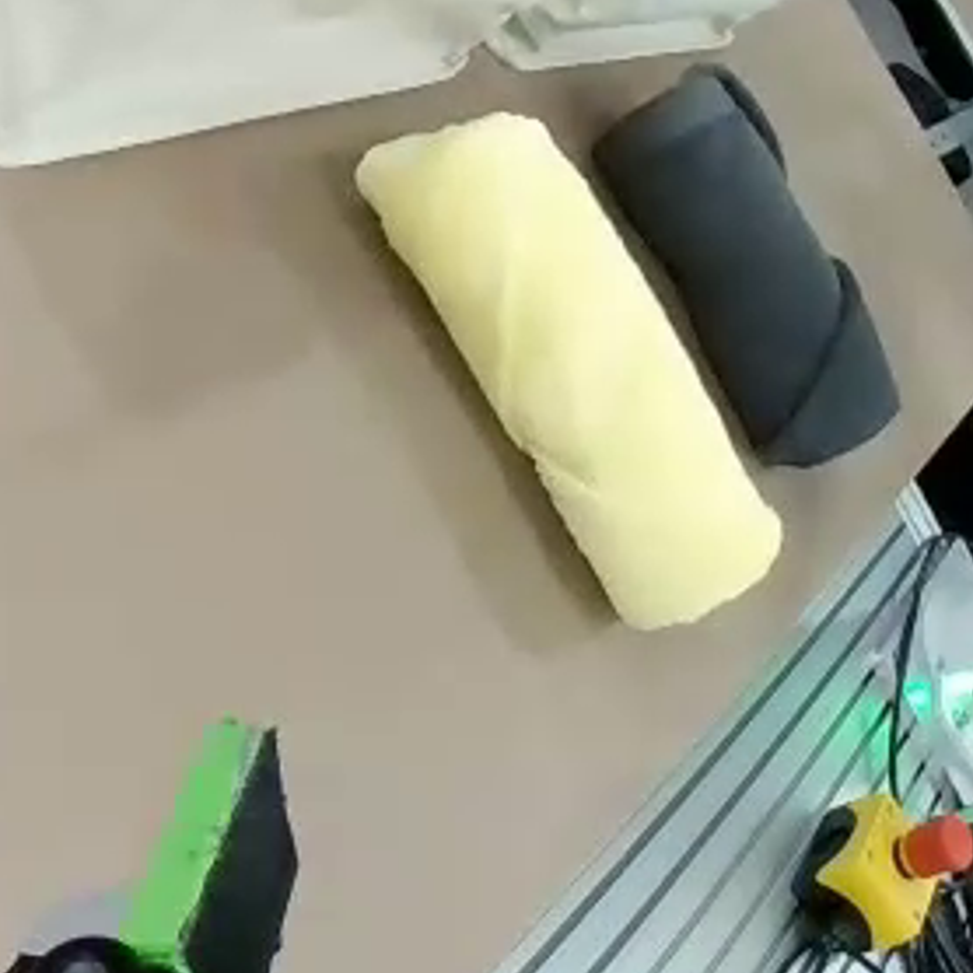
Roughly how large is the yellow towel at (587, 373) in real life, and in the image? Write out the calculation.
Actual span ≈ 21.1 cm
Endpoints: (439, 133), (726, 598)
Span in the image = sqrt((726 - 439)^2 + (598 - 133)^2) = 546 px
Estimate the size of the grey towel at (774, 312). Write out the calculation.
Actual span ≈ 20.1 cm
Endpoints: (657, 102), (850, 447)
Span in the image = sqrt((850 - 657)^2 + (447 - 102)^2) = 395 px
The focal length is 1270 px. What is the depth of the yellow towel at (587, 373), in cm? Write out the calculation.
Depth = focal length * actual span / span in the image = 1270 * 21.1 / 546 = 49.1 cm
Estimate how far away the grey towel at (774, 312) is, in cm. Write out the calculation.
Depth = focal length * actual span / span in the image = 1270 * 20.1 / 395 = 64.6 cm
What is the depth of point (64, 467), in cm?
36.3
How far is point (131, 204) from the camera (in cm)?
42.2
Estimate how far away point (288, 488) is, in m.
0.428
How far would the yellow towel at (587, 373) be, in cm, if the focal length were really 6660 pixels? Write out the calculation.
Depth = focal length * actual span / span in the image = 6660 * 21.1 / 546 = 257.4 cm
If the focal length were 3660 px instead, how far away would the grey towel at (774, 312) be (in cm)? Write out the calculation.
Depth = focal length * actual span / span in the image = 3660 * 20.1 / 395 = 186.2 cm
